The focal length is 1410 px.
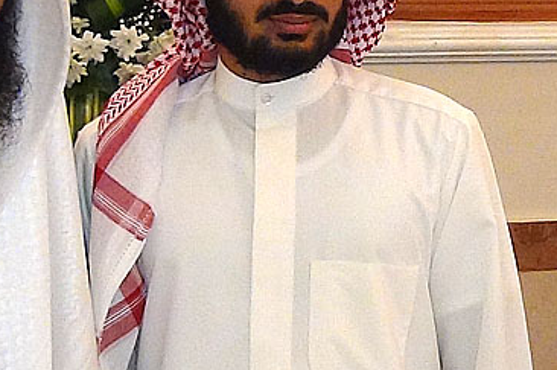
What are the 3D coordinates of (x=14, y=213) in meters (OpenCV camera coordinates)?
(-0.38, 0.04, 2.03)

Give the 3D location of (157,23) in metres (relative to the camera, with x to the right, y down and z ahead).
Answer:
(-0.22, -0.29, 2.56)

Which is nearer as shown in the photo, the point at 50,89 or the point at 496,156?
the point at 50,89

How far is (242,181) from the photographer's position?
2215mm

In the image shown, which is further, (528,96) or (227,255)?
(528,96)

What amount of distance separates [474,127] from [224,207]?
41 centimetres

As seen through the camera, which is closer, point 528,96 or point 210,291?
point 210,291

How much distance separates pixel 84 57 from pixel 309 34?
1.72ft

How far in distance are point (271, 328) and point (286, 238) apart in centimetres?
14

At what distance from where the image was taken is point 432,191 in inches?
85.3

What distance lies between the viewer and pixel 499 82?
13.5 feet

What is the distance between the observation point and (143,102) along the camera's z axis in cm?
223

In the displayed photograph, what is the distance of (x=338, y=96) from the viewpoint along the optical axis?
2283mm

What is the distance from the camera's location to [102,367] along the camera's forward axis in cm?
220

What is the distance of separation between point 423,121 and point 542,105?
2.03m

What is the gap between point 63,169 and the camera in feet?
6.97

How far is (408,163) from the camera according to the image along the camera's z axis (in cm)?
218

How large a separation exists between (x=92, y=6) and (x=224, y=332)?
0.70 metres

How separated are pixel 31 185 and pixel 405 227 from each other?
56 cm

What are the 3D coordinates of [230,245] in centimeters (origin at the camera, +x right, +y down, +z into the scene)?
(-7, 9, 216)

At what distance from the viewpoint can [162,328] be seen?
7.13ft
